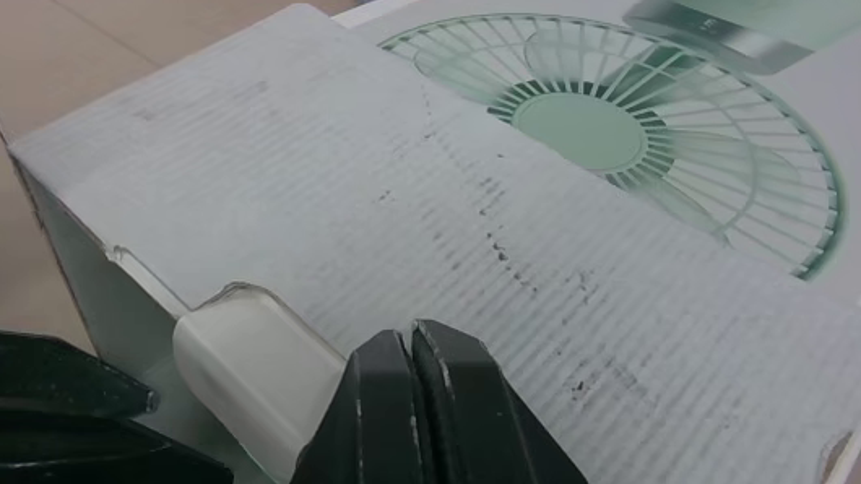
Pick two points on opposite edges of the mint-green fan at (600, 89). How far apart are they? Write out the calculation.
True size ≈ 10.4 cm
Opposite edges: (462, 18), (842, 215)
Apparent size = √((842 - 462)² + (215 - 18)²) = 428 px
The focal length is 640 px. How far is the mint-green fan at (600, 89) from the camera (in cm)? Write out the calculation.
Depth = focal length × true size / apparent size = 640 × 10.4 / 428 = 15.6 cm
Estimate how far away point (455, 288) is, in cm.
11.2
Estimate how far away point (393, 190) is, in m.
0.127
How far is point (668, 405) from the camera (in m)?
0.098
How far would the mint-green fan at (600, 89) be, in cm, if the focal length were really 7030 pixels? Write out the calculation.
Depth = focal length × true size / apparent size = 7030 × 10.4 / 428 = 170.8 cm
